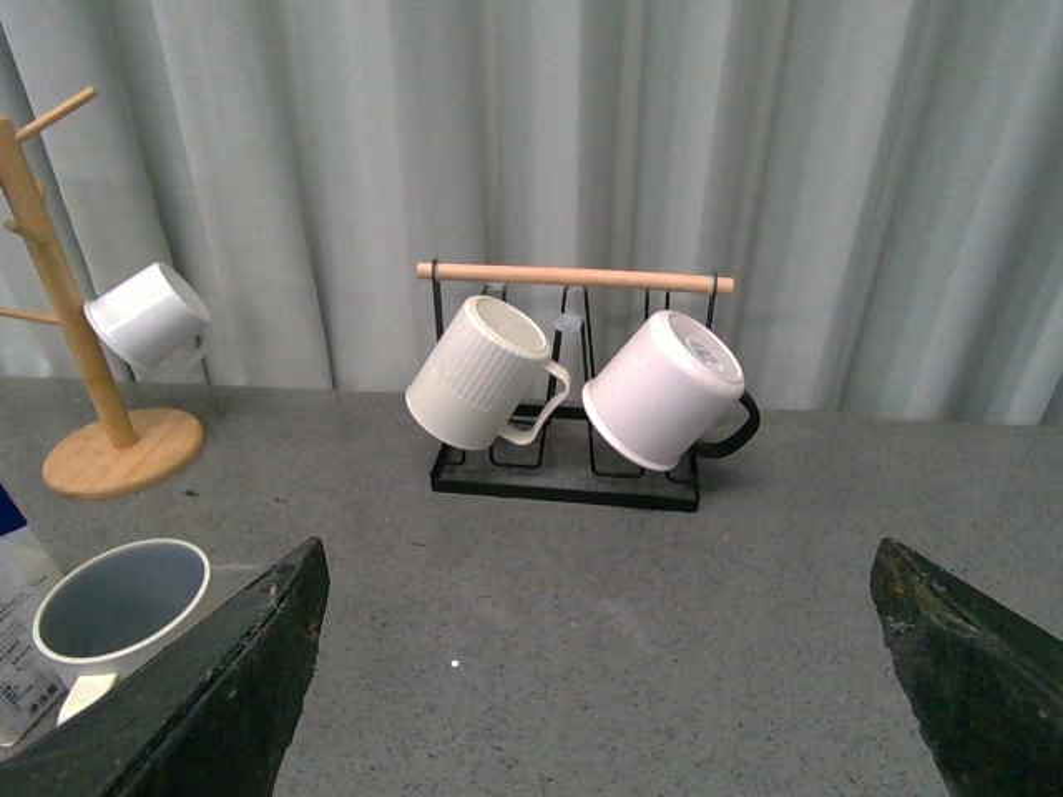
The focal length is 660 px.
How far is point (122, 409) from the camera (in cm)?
58.9
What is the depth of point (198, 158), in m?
0.573
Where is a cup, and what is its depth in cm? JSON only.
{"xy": [485, 364], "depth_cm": 47.7}
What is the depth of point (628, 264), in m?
0.664
